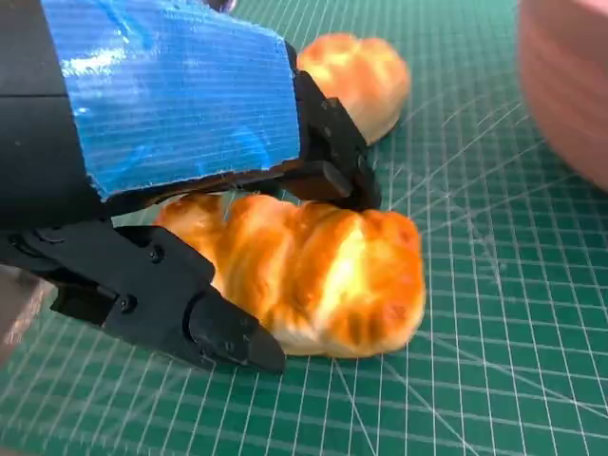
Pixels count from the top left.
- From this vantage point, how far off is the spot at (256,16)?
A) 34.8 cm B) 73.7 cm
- A
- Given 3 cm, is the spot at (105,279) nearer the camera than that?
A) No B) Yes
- A
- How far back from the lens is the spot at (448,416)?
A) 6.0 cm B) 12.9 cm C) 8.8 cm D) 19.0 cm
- B
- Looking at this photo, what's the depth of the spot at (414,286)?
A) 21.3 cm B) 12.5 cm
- B
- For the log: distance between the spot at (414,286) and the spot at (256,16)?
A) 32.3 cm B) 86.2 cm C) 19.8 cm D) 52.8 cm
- A
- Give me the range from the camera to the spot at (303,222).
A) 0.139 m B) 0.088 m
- A
